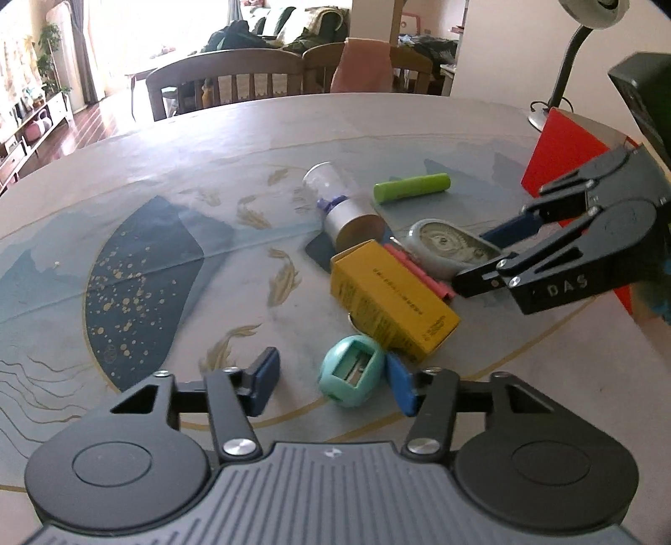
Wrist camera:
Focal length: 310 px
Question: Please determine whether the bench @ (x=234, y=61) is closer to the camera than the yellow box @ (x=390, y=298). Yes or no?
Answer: no

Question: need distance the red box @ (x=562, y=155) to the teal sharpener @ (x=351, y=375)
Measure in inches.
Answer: approx. 11.8 inches

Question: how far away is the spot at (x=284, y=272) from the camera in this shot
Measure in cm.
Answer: approx. 20.2 centimeters

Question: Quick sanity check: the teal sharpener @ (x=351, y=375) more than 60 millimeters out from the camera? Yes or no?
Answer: yes

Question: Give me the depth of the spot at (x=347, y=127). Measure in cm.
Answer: approx. 35.5 centimeters

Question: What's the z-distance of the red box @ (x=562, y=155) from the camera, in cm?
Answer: approx. 23.8 centimeters

